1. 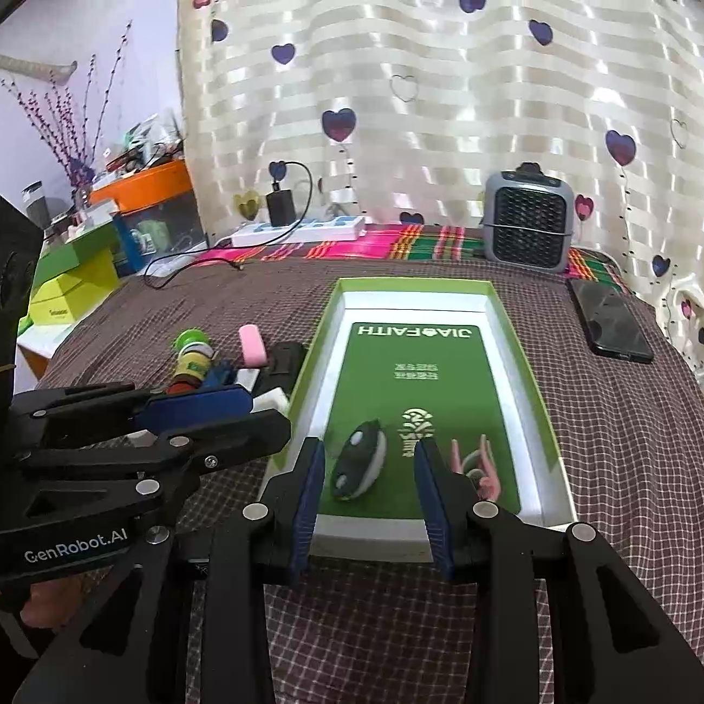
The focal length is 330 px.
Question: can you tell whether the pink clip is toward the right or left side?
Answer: right

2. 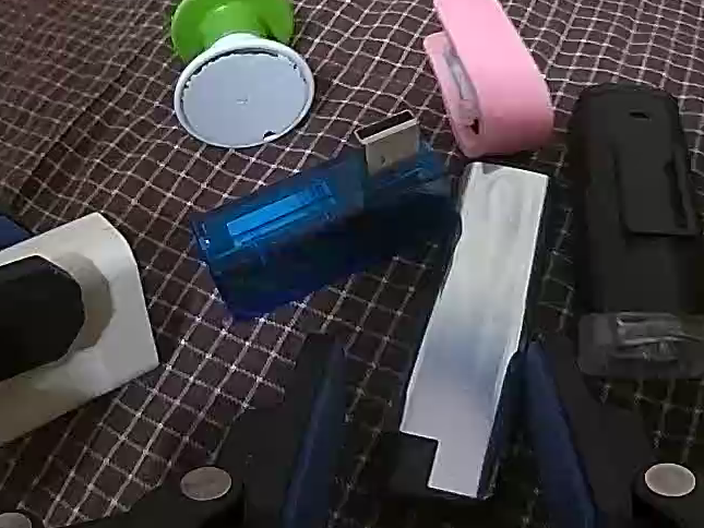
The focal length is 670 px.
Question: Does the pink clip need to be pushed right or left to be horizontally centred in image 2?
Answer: left

